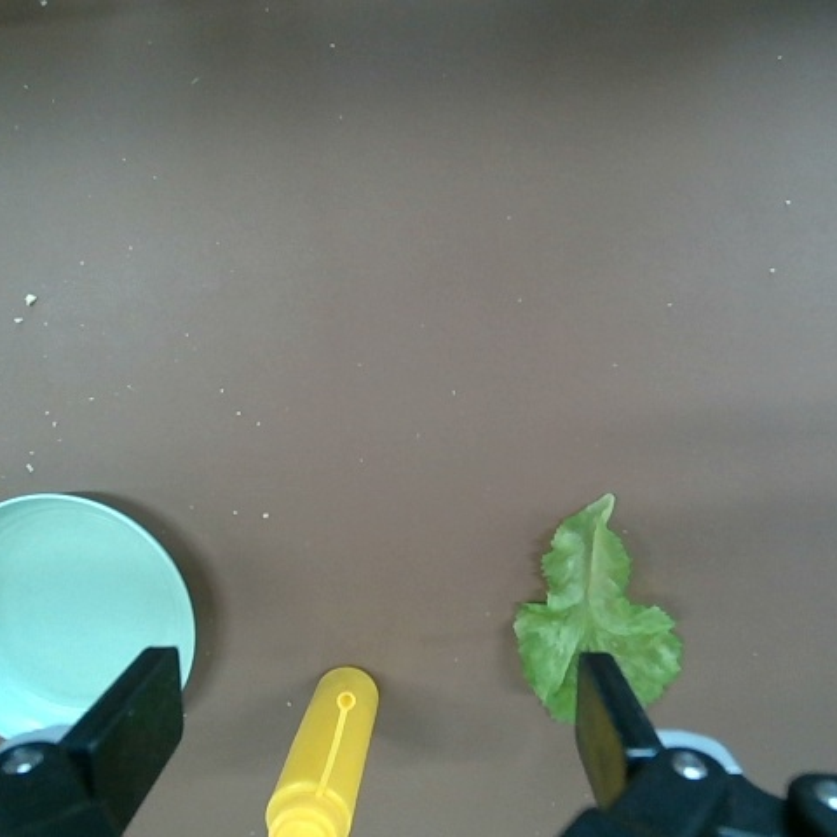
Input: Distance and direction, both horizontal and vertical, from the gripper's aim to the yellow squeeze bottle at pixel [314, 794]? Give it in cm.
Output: 5.1 to the left / 16.7 down
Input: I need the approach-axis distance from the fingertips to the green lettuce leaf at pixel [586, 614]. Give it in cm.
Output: 30.4
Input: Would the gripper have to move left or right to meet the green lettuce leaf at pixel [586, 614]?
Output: right
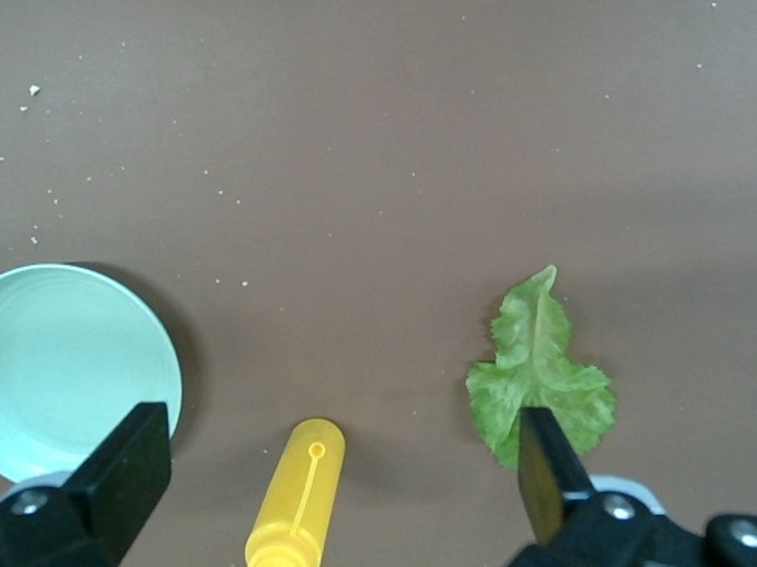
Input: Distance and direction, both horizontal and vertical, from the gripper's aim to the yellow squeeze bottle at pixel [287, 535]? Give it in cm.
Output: 5.0 to the left / 16.6 down
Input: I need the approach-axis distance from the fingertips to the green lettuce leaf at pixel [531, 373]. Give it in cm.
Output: 30.2
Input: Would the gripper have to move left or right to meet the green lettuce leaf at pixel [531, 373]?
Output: right
